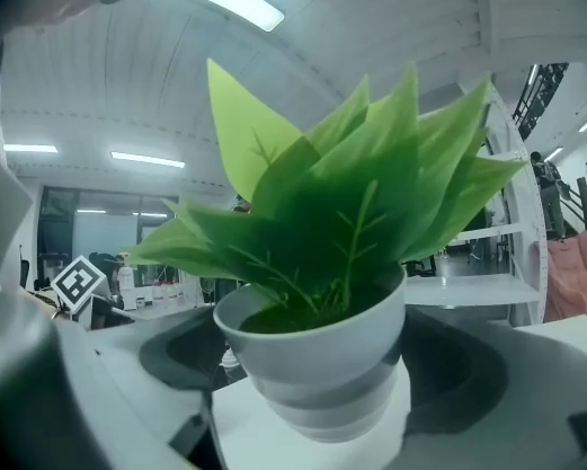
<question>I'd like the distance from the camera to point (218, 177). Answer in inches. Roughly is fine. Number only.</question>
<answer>146</answer>
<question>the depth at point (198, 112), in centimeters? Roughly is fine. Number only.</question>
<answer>179</answer>
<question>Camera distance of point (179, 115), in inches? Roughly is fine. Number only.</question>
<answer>69</answer>
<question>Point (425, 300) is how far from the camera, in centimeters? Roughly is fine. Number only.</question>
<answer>89</answer>
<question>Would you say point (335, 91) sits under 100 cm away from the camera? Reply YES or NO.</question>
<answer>NO.</answer>
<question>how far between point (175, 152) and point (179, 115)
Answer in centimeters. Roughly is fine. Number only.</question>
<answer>94</answer>
